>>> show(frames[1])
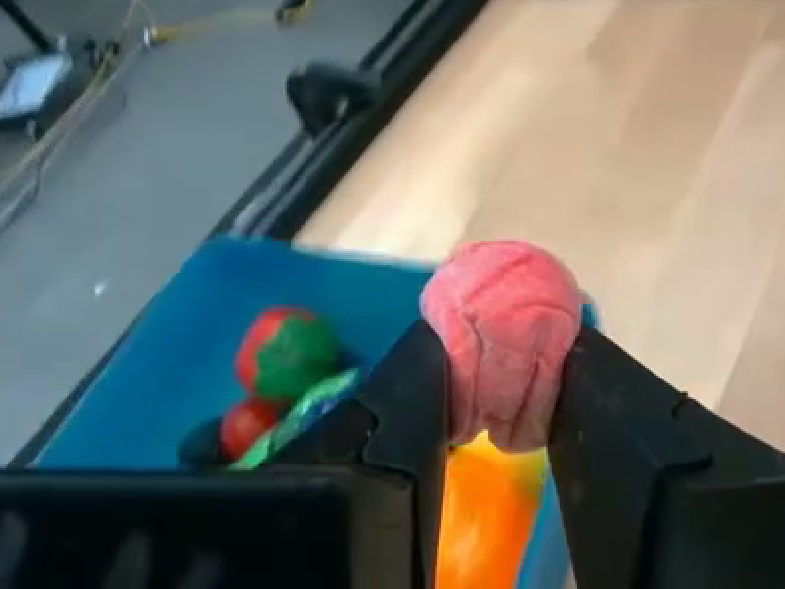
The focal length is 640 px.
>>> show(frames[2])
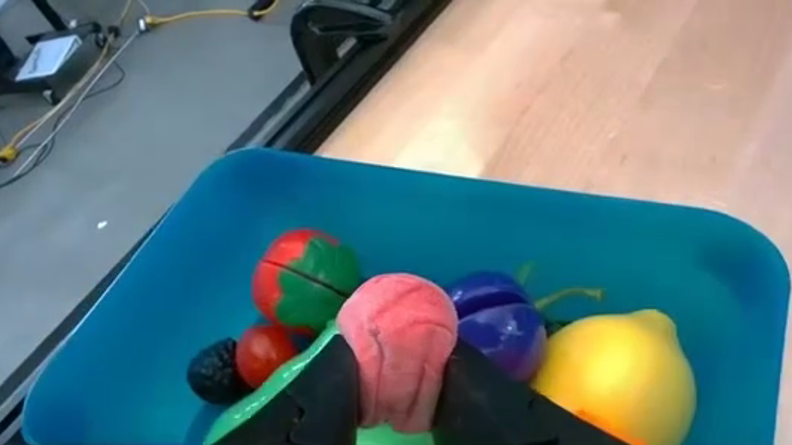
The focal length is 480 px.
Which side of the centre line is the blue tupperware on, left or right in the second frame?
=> Right.
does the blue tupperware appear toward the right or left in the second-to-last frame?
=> Left.
